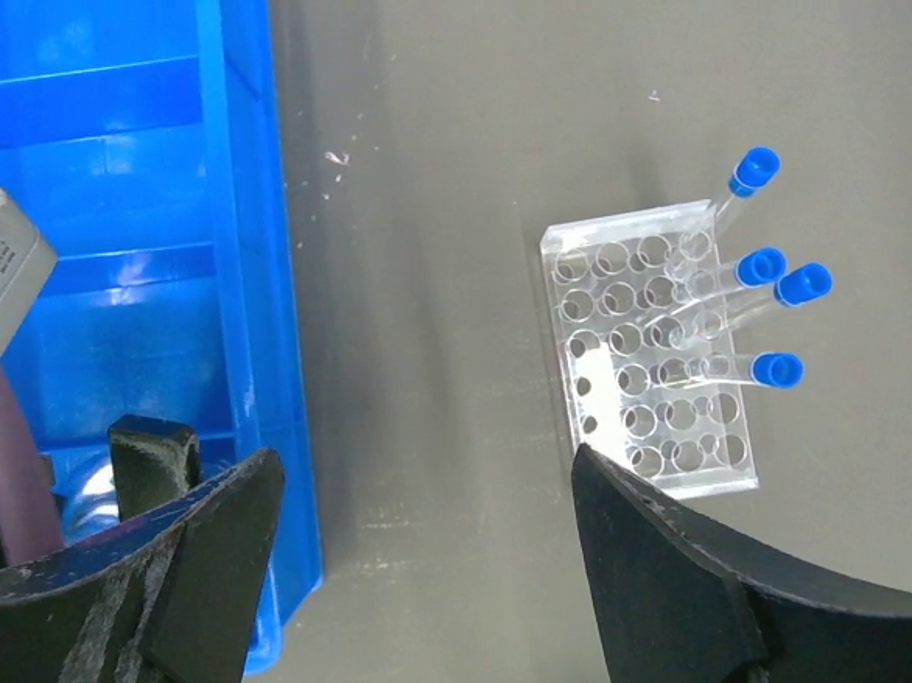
fingertips to the blue divided bin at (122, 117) along approach axis: 0.218 meters
side shift to align with the blue divided bin: 0.158 meters to the left
